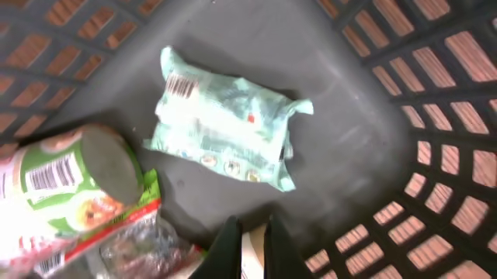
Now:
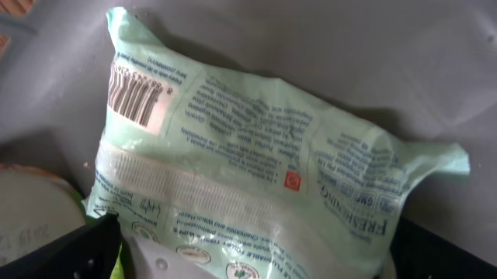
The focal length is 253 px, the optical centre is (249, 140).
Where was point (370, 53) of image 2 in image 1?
[282, 66]
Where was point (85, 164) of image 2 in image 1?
[134, 128]
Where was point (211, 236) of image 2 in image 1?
[217, 149]
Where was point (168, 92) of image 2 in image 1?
[197, 84]
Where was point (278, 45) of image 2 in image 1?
[241, 62]
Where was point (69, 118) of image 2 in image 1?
[126, 102]
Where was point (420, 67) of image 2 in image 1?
[302, 72]
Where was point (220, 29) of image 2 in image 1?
[214, 54]
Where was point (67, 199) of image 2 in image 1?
[128, 146]
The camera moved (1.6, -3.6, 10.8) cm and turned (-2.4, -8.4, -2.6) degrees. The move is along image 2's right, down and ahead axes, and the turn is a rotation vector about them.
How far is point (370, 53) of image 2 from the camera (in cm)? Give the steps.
Same point in image 1: (282, 66)
Lens distortion: small
With the camera's turn undone = (282, 66) rotated by (2.4, 8.4, 2.6) degrees = (325, 54)
Disparity in x = 325 - 370 = -45 px
Pixels from centre = 325 - 249 = 76 px
Depth = (focal length * move right - pixels from centre * move ahead) / disparity = (253 * 1.6 - 76 * 10.8) / (-45) = (404.8 - 820.8) / (-45) = -416 / (-45) = 9.2 cm
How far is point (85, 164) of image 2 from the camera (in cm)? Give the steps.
Same point in image 1: (134, 128)
Lens distortion: small
With the camera's turn undone = (134, 128) rotated by (2.4, 8.4, 2.6) degrees = (177, 114)
Disparity in x = 177 - 85 = 92 px
Pixels from centre = 177 - 249 = -72 px
Depth = (focal length * move right - pixels from centre * move ahead) / disparity = (253 * 1.6 - (-72) * 10.8) / 92 = (404.8 - (-777.6)) / 92 = 1182.4 / 92 = 12.9 cm
